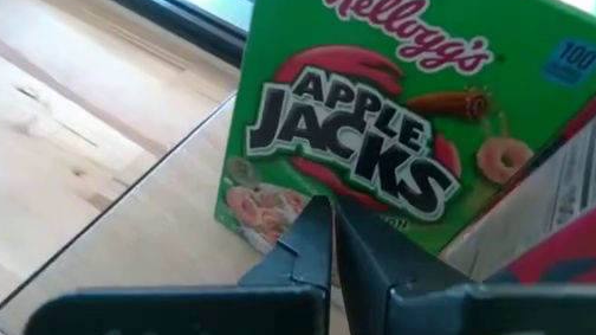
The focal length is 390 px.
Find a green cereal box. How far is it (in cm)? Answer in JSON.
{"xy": [433, 49], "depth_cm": 7.6}
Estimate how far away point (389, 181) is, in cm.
10.1
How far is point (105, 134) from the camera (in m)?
0.232
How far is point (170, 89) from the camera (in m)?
0.265
